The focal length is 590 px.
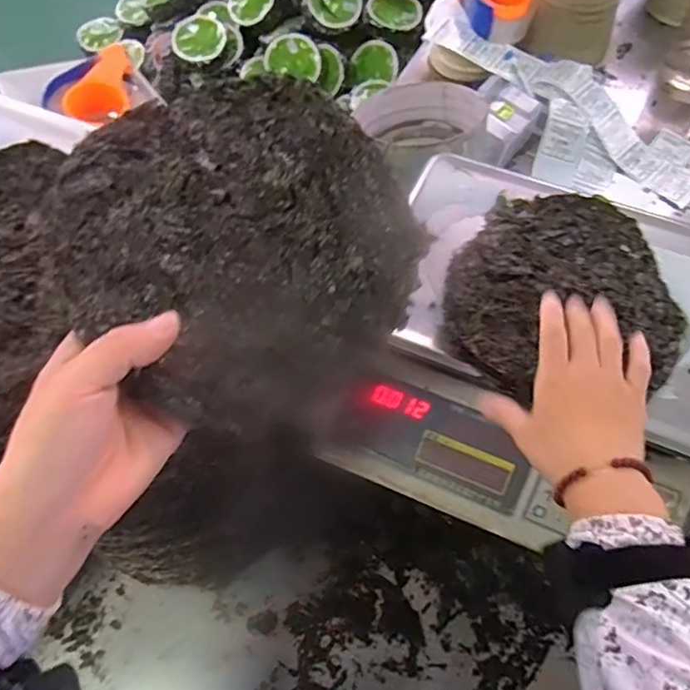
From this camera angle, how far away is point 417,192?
611 mm

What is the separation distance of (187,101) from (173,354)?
5.80 inches

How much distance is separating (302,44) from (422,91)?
0.992 meters

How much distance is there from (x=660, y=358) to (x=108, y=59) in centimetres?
82.5

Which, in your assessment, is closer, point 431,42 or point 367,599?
point 367,599

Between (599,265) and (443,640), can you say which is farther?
(443,640)

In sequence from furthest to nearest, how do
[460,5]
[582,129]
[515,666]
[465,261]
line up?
[460,5] > [582,129] > [515,666] > [465,261]

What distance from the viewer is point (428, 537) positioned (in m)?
0.708

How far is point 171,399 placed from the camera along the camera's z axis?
0.976 ft

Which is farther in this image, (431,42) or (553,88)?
(431,42)

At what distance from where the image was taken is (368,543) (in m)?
0.710

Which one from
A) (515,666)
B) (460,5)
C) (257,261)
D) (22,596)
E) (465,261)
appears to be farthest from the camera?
(460,5)

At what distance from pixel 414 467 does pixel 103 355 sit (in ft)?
1.127

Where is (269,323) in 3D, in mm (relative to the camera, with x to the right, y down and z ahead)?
(-41, -12, 322)

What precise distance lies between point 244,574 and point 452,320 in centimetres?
41.7

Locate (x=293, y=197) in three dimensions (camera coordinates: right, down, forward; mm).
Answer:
(-29, -82, 331)

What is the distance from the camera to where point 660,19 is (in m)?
1.180

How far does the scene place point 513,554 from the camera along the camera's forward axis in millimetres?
685

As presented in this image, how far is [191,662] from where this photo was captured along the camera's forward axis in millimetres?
673

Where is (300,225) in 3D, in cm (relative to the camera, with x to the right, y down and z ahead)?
(-2.5, -6.6, 33.0)

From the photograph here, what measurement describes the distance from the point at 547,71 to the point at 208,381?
0.946 m

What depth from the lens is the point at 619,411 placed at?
391mm

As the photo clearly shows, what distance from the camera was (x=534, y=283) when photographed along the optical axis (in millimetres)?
508
